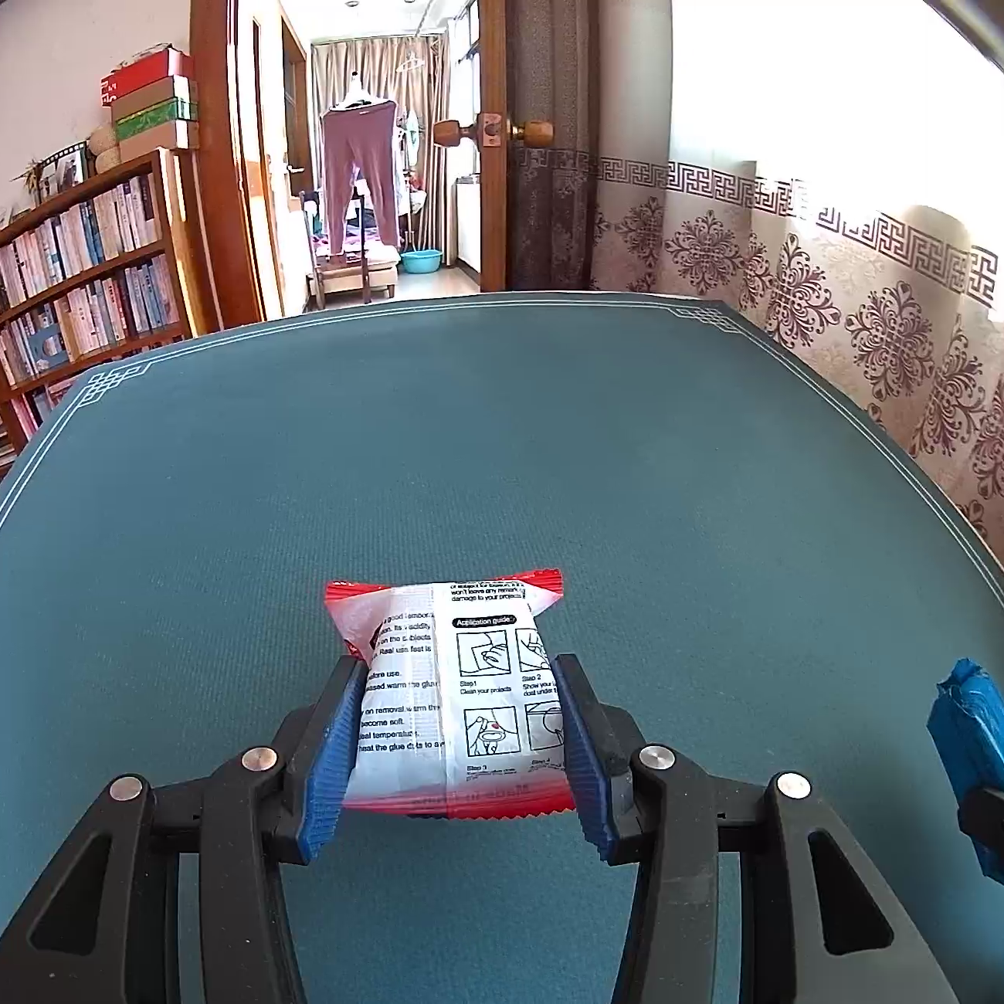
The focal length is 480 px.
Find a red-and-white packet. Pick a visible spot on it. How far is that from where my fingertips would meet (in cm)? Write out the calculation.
Where the fingertips would meet: at (460, 667), depth ≈ 13.1 cm
Red-and-white packet: at (460, 713), depth ≈ 9.6 cm
Ahead = object depth − fingertip depth = 9.6 − 13.1 = -3.5 cm
Right of the fingertips ≈ 0.0 cm
Down from the fingertips ≈ 0.1 cm
Total distance = √(ahead² + right² + down²) = √((-3.5)² + 0.0² + 0.1²) = 3.5 cm
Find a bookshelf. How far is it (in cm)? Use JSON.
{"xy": [100, 304], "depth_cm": 92.3}
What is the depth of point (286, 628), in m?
0.178
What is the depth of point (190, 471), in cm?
24.9
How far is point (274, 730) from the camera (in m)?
0.148
